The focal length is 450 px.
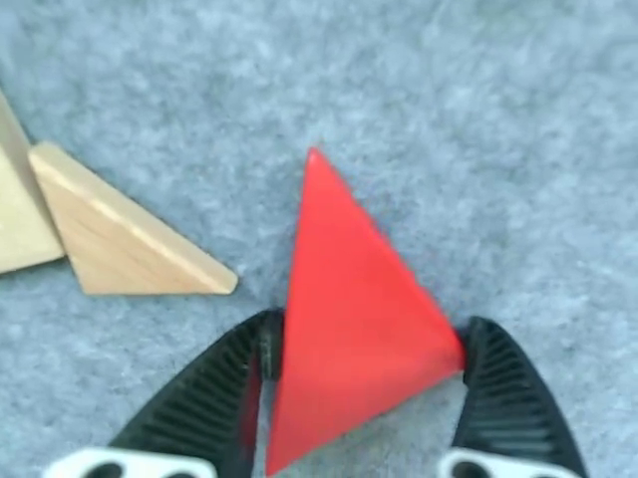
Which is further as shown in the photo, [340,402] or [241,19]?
[340,402]

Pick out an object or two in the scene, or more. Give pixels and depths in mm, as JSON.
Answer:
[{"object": "red triangle", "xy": [349, 310], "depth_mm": 104}]

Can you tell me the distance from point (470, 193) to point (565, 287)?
0.036 m

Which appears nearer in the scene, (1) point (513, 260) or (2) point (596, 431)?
(1) point (513, 260)

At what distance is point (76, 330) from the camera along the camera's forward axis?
12.0cm

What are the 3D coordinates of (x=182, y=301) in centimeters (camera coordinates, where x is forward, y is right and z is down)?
(11.5, -3.8, 1.6)

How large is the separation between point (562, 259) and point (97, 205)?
0.105 m

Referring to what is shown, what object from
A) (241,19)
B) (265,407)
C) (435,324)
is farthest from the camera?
(265,407)

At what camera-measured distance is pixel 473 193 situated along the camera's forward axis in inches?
3.95

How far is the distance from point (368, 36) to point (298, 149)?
26mm

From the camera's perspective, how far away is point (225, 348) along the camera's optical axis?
0.102 meters

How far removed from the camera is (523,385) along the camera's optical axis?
0.091 m

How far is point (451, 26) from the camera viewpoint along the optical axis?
0.085 meters

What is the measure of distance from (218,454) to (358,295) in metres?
0.043

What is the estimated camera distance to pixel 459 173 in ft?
0.322

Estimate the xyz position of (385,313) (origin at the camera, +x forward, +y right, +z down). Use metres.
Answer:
(0.105, 0.013, 0.017)

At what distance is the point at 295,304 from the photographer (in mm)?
104

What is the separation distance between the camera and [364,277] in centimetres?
10.1
